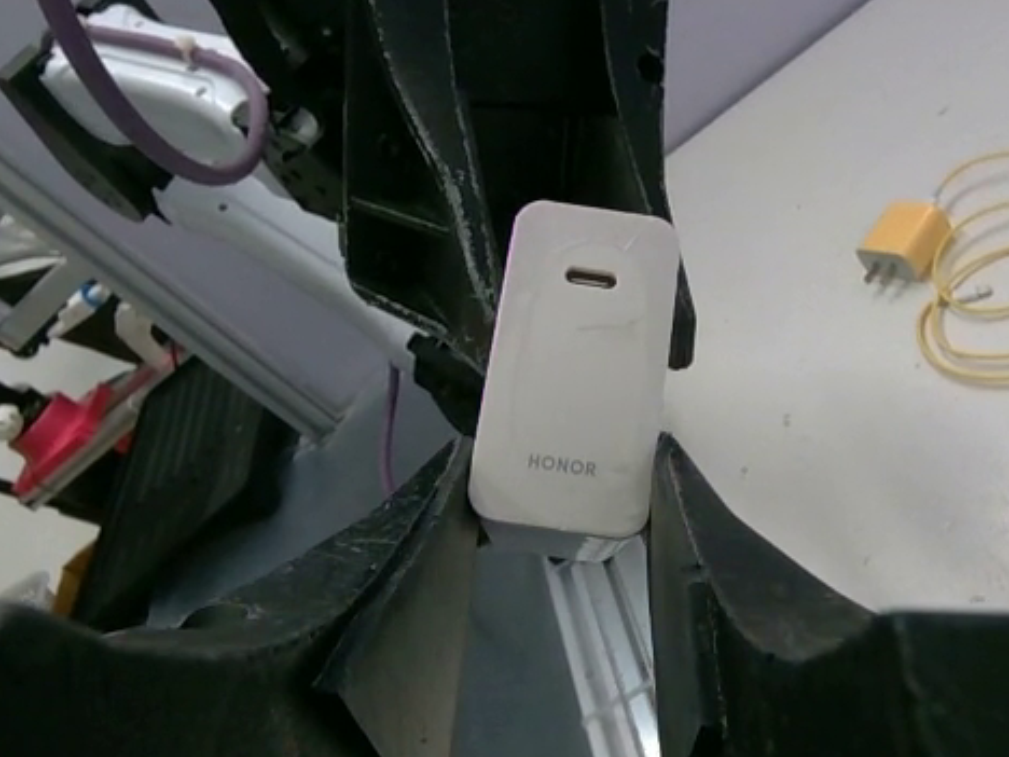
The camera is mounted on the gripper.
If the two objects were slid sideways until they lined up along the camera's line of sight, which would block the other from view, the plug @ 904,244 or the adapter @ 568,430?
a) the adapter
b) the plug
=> a)
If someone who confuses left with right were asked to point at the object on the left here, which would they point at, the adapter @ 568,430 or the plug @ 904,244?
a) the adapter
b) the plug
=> b)
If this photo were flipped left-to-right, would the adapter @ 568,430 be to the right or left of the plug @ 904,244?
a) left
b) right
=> b)
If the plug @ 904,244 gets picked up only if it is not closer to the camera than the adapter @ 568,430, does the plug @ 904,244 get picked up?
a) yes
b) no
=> a)
